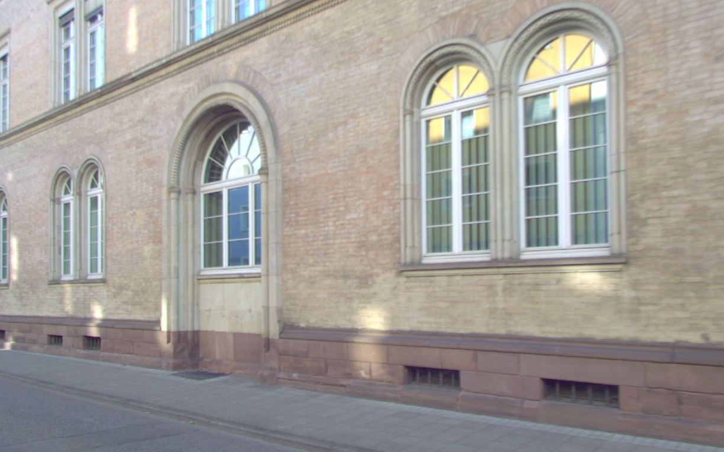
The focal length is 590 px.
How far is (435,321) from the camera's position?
24.9 feet

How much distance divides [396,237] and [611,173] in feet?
8.94

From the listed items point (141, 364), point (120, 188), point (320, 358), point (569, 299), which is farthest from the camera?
point (120, 188)

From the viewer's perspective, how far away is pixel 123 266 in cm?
1233

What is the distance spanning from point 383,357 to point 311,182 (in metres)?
2.85

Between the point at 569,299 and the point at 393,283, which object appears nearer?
the point at 569,299

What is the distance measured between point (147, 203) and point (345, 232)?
5305 mm

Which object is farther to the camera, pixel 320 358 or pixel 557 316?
pixel 320 358

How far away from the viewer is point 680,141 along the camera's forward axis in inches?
239

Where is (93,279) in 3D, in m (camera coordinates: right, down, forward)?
(-6.09, 1.17, 13.10)

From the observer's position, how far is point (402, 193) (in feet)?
26.4

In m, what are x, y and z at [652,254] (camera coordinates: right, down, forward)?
(2.92, 0.29, 6.13)

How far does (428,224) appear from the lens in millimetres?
8060

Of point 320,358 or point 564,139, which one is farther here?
point 320,358

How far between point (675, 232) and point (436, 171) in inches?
131

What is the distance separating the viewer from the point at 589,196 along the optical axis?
726 centimetres

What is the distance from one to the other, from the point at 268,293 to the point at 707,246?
19.9 feet

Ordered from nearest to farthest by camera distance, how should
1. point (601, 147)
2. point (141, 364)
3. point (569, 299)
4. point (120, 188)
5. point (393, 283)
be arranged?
point (569, 299) < point (601, 147) < point (393, 283) < point (141, 364) < point (120, 188)

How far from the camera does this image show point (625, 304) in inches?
246

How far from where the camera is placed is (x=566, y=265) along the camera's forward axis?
666 cm

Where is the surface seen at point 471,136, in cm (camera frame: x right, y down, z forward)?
(147, -117, 826)

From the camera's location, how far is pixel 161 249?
38.0 feet

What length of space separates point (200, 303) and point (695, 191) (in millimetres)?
8518
